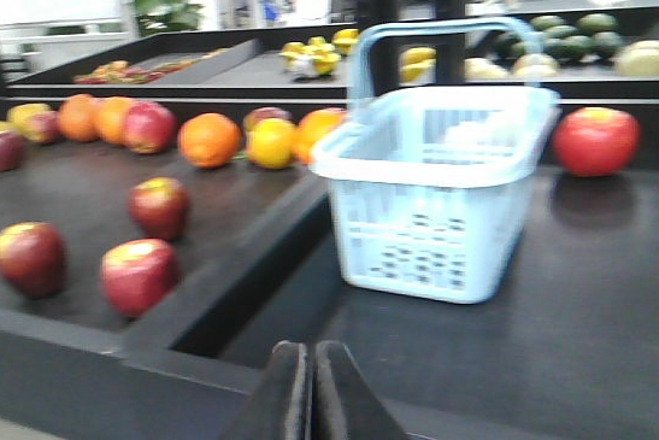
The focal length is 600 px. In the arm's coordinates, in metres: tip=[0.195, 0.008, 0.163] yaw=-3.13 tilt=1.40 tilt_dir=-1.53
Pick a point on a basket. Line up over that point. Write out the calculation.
Basket: pixel (454, 229)
Spot straight below the gripper: below the picture
Error right in the picture ≈ 0.115 m
Error up in the picture ≈ 0.376 m
Picture right, in the arm's axes = (cos(yaw), sin(yaw)) = (cos(-3.13), sin(-3.13)) = (-1.000, -0.012)
Picture up, in the arm's axes = (-sin(yaw), cos(yaw)) = (0.012, -1.000)
Move = error right · picture right + error up · picture up = 0.115 · (-1.000, -0.012) + 0.376 · (0.012, -1.000) = (-0.110, -0.377) m
Target = tip + move = (0.195, 0.008) + (-0.110, -0.377) = (0.085, -0.369) m
Distance to move = √((-0.110)² + (-0.377)²) = 0.393 m
Lined up before the move (within 0.02 m)? 0.393 ≥ 0.02, so no
